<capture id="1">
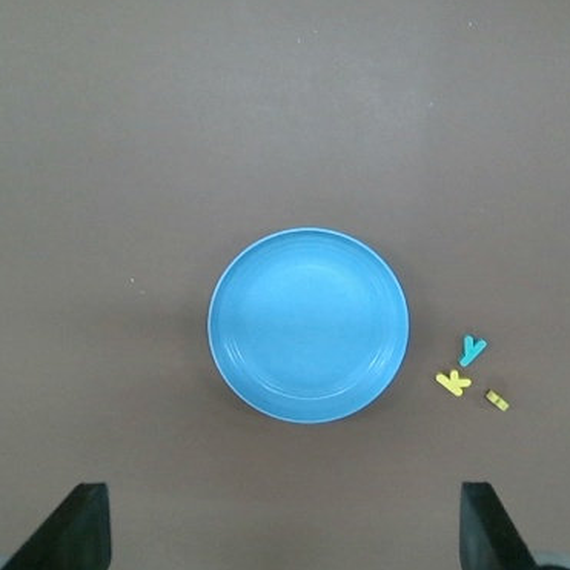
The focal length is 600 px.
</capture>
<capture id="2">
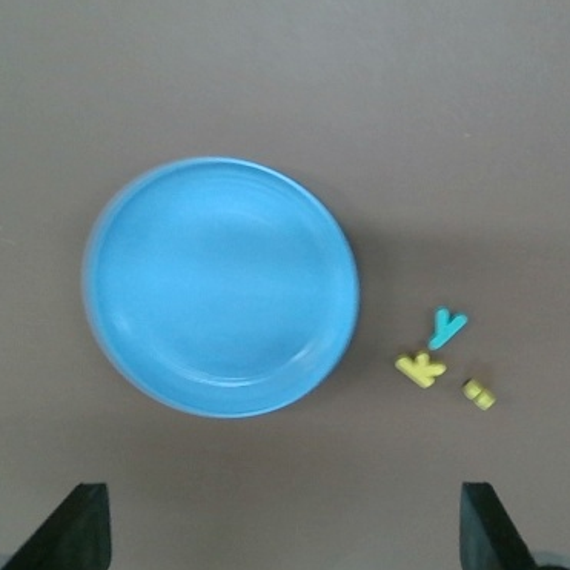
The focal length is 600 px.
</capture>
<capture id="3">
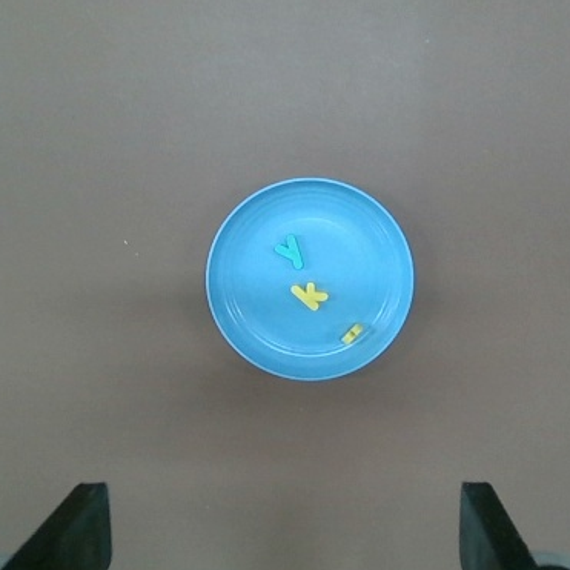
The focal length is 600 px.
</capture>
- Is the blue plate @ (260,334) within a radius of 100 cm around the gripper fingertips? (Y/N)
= Y
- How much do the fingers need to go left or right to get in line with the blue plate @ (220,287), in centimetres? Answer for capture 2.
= left 6.9
